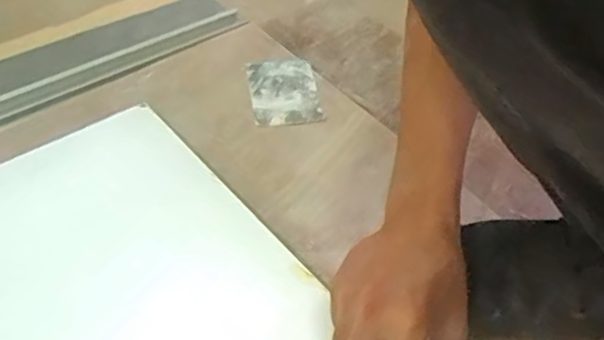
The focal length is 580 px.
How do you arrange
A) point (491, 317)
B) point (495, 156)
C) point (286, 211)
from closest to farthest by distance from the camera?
point (491, 317) < point (286, 211) < point (495, 156)

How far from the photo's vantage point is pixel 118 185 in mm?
552

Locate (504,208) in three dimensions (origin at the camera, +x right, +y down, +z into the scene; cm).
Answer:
(21.1, 4.0, 59.2)

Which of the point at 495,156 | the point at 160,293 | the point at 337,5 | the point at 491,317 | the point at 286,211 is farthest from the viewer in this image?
the point at 337,5

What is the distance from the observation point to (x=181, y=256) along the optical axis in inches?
20.81

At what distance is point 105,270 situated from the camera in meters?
0.513

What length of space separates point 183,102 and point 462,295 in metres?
0.380

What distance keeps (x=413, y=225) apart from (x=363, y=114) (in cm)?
24.9

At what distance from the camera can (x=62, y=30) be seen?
81.2 cm

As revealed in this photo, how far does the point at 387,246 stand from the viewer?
1.374ft

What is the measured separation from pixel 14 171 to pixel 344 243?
305mm

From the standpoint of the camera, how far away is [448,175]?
424mm

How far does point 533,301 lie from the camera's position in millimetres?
454

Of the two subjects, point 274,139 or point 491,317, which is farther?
point 274,139

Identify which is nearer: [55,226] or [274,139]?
[55,226]

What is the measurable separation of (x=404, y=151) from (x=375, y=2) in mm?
473

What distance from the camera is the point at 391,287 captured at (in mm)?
386

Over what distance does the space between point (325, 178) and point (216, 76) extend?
20.4 centimetres

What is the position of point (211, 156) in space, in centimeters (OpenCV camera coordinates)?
(-8.9, -1.5, 58.7)

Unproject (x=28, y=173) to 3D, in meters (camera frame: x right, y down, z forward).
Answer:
(-0.246, 0.002, 0.540)

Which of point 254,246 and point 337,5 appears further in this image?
point 337,5

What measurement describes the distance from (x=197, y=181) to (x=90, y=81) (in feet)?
0.804

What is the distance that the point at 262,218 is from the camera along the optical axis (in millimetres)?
549
